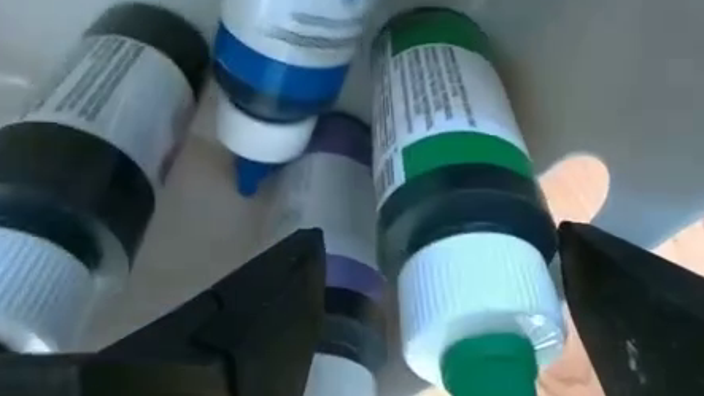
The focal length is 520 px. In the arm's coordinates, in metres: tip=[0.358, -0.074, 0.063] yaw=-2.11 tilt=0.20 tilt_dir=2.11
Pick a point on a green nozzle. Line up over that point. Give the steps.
Green nozzle: pixel (488, 366)
Going straight down, the gripper lands at: (439, 236)
Offset right in the picture ≈ 0.007 m
Offset up in the picture ≈ 0.010 m, after correcting for the viewing angle (in raw pixels, the point is below the landing spot)
Picture right, in the arm's axes = (cos(yaw), sin(yaw)) = (cos(-2.11), sin(-2.11)) = (-0.513, -0.858)
Picture up, in the arm's axes = (-sin(yaw), cos(yaw)) = (0.858, -0.513)
Move = offset right × picture right + offset up × picture up = 0.007 × (-0.513, -0.858) + 0.010 × (0.858, -0.513) = (0.005, -0.011) m
Goal = tip + move = (0.358, -0.074) + (0.005, -0.011) = (0.363, -0.085) m
Length of the move = √(0.005² + (-0.011)²) = 0.012 m
Lined up already (within 0.02 m)? 0.012 < 0.02, so yes
